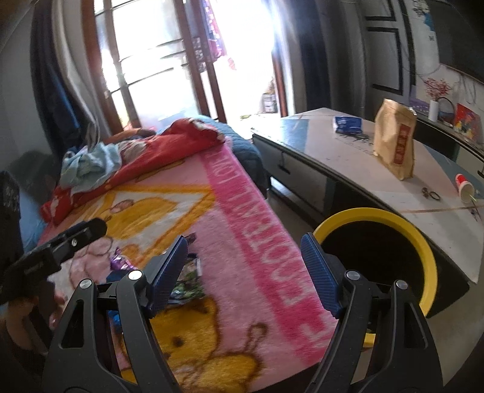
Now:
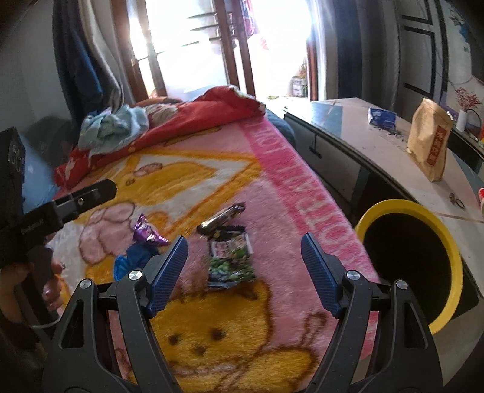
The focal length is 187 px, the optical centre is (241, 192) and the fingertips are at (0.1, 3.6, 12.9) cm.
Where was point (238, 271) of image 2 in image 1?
[191, 291]
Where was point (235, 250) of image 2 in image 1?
[187, 273]
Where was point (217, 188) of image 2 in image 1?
[177, 220]
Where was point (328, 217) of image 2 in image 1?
[271, 238]
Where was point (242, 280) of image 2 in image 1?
[194, 297]
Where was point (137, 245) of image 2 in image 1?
[114, 273]
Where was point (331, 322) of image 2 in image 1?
[271, 332]
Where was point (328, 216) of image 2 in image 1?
[271, 238]
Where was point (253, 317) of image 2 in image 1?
[204, 328]
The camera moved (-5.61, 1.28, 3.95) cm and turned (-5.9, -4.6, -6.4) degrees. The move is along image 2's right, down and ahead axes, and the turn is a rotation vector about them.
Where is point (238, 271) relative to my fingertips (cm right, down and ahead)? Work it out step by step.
Same point in image 1: (191, 291)
Lens distortion: too large to triangulate
Depth: about 18.6 cm
Right of the camera: about -0.3 cm
Down from the camera: about 8.4 cm
From the fingertips = (right, down, depth) - fingertips = (-0.3, 8.4, 18.6) - (0.1, 3.6, 12.9) = (-0.4, 4.8, 5.7) cm
Would the fingertips close on that exact spot? no
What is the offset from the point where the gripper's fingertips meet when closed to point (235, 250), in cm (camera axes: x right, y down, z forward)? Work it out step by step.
Same point in image 1: (187, 273)
Lens distortion: too large to triangulate
Depth: about 20.2 cm
Right of the camera = (x - centre x) * depth / focal length = (235 - 241) * 20.2 / 187 = -0.6 cm
Down from the camera = (y - centre y) * depth / focal length = (250 - 192) * 20.2 / 187 = 6.3 cm
From the fingertips = (right, down, depth) - fingertips = (-0.6, 6.3, 20.2) - (0.1, 3.6, 12.9) = (-0.7, 2.7, 7.3) cm
Would the fingertips close on that exact spot? no
